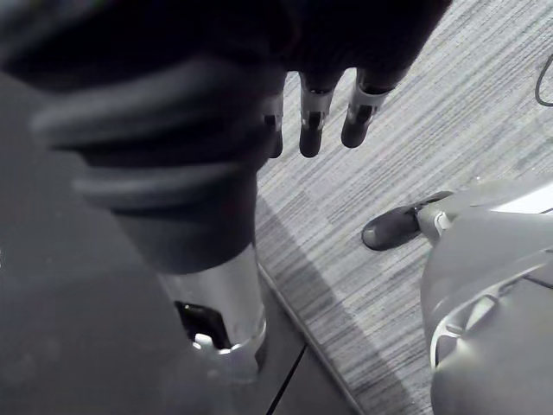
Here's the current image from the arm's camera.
[request] i need the depth for the surface at column 329, row 91
A rough figure will do.
[reply] 11 cm
[request] At what distance from the camera does the surface at column 383, row 398 appear? A rough figure will do.
[reply] 53 cm
[request] Depth-wise, the surface at column 326, row 322 or the surface at column 537, row 277: which comes first?
[reply] The surface at column 537, row 277
[request] So how far away from us is the surface at column 271, row 361 in this picture? A rough figure will do.
[reply] 30 cm
[request] Which one is more in the foreground, the surface at column 479, row 299 or the surface at column 442, row 247?
[reply] The surface at column 479, row 299
[request] How far from the surface at column 537, row 277 is the surface at column 326, row 322? A rough figure will do.
[reply] 53 cm
